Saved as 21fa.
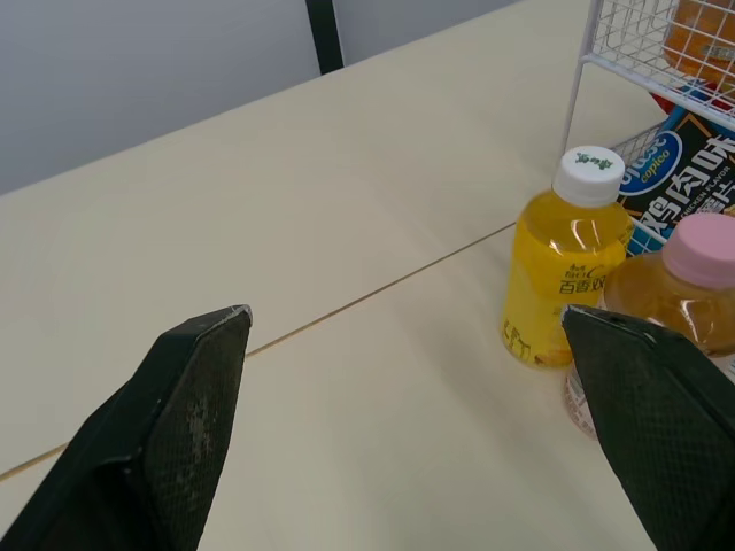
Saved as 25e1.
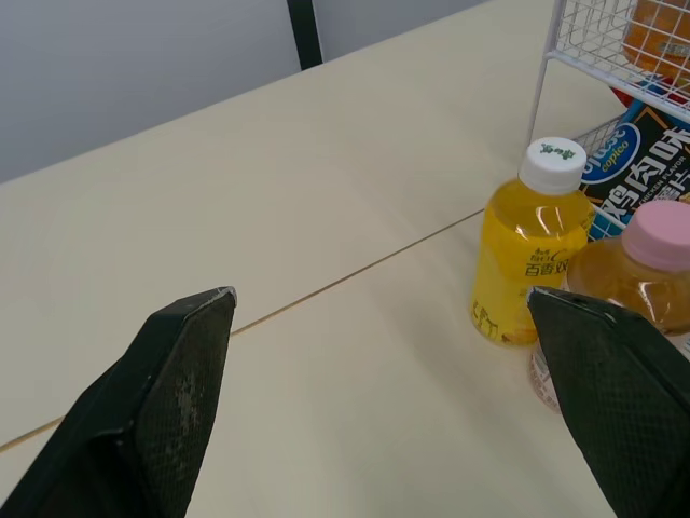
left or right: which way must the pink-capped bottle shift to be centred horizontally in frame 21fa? Left
